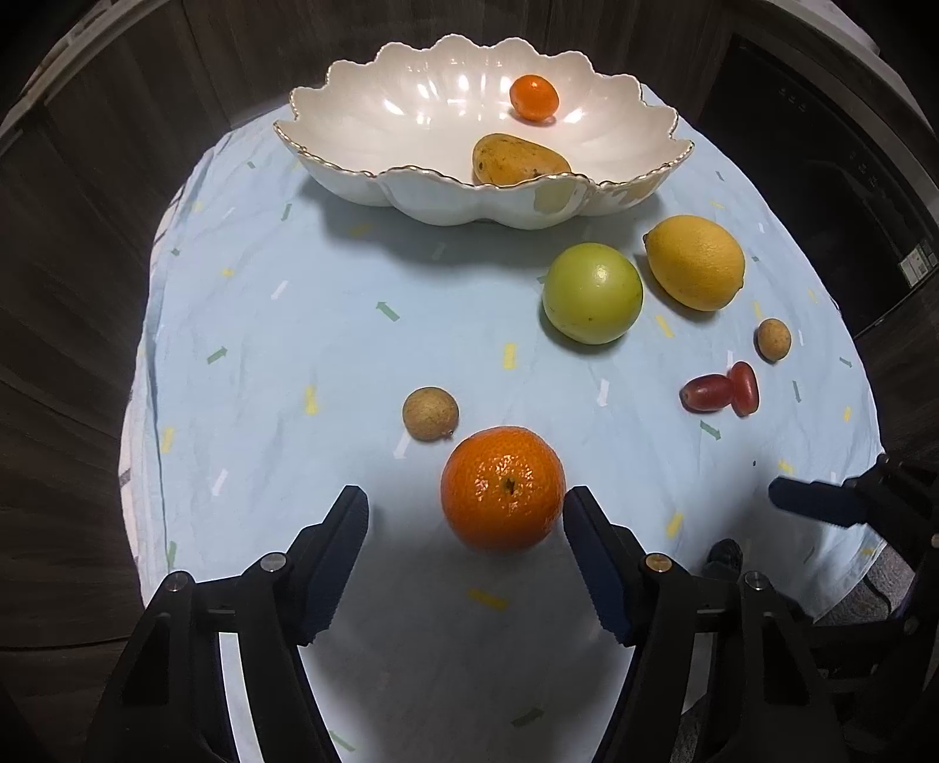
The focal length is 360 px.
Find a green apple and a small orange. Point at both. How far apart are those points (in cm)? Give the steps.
Green apple: pixel (591, 297), depth ≈ 14.4 cm
Small orange: pixel (503, 478), depth ≈ 11.8 cm
Offset across the image ≈ 8.1 cm
Depth offset = 14.4 - 11.8 = 2.6 cm
Total distance = √(offset across the image² + depth offset²) = √(8.1² + 2.6²) = 8.5 cm
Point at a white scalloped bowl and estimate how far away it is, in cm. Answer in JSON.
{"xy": [392, 128], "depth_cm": 23.5}
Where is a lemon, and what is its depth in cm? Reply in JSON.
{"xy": [696, 260], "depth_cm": 15.2}
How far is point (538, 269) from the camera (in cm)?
19.3
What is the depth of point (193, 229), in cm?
20.1
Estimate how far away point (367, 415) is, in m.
0.161
